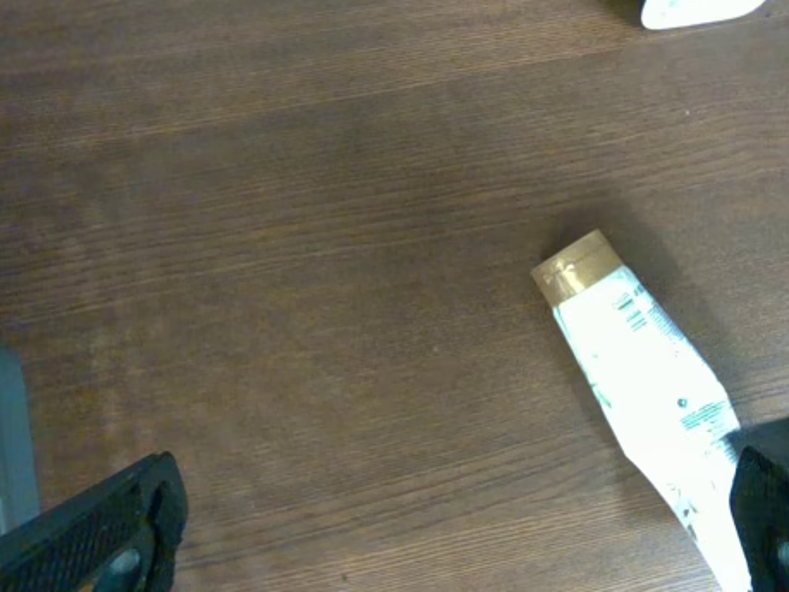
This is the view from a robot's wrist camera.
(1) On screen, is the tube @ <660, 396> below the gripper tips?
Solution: No.
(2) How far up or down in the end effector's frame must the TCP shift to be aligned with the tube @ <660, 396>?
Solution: Down by 4.7 inches.
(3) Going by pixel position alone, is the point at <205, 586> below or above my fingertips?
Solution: Below.
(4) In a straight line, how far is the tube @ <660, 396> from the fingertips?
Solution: 9.4 inches.
